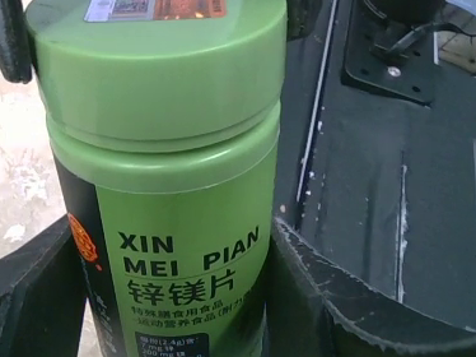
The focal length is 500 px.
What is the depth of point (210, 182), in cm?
9.0
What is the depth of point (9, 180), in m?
0.28
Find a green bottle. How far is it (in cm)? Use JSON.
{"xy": [161, 56], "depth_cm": 7.6}
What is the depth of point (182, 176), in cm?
8.8
